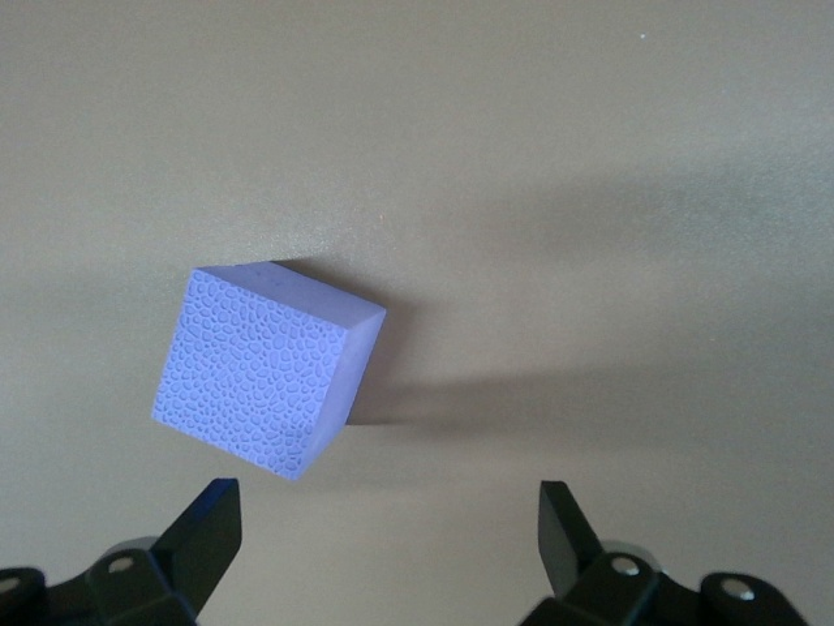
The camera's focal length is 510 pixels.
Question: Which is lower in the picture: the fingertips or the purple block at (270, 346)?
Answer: the fingertips

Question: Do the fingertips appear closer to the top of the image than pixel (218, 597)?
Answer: yes

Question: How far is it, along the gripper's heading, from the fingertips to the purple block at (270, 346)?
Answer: 1.2 centimetres

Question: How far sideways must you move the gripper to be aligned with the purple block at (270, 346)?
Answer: 4.1 centimetres to the left

